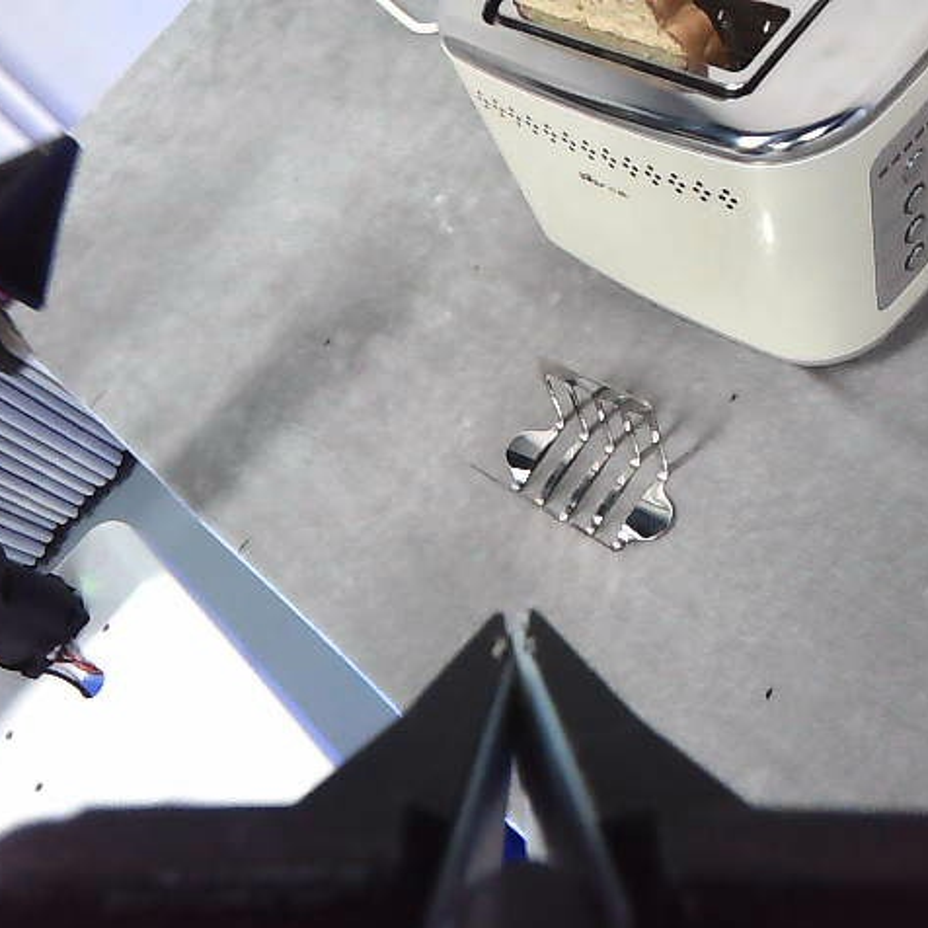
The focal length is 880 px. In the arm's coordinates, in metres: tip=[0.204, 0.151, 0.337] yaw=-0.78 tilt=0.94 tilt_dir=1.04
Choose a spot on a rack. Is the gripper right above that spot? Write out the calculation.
Rack: at (593, 463)
Where the gripper would land: (743, 888)
Offset right in the image ≈ -0.057 m
Offset up in the image ≈ 0.220 m
Image right, in the arm's axes = (cos(yaw), sin(yaw)) = (cos(-0.78), sin(-0.78)) = (0.711, -0.703)
Image up, in the arm's axes = (-sin(yaw), cos(yaw)) = (0.703, 0.711)
Move = offset right * image right + offset up * image up = -0.057 * (0.711, -0.703) + 0.220 * (0.703, 0.711) = (0.114, 0.196) m
New position = tip + move = (0.204, 0.151) + (0.114, 0.196) = (0.318, 0.347) m
Distance to move = sqrt(0.114^2 + 0.196^2) = 0.227 m
Lined up (within 0.02 m)? 0.227 >= 0.02, so no
